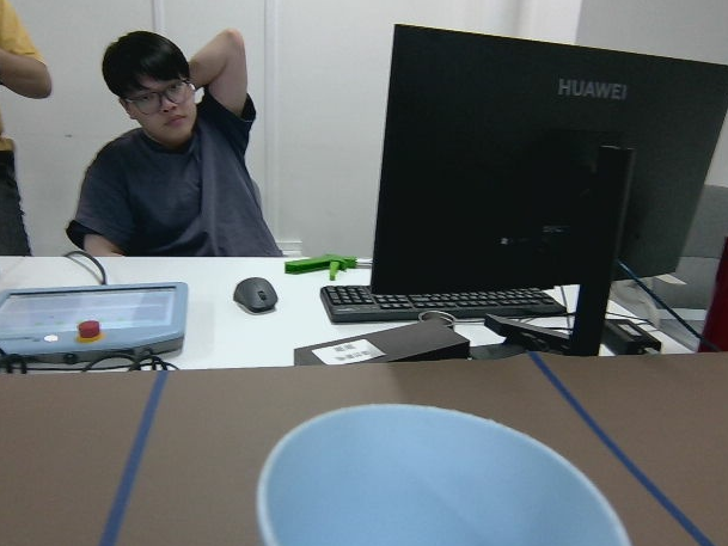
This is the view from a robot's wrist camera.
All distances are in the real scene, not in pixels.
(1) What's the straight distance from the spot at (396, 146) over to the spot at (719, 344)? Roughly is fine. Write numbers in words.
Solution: fifty-three centimetres
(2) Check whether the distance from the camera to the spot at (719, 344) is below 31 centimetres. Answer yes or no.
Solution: no
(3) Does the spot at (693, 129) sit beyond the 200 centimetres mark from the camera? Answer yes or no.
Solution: no
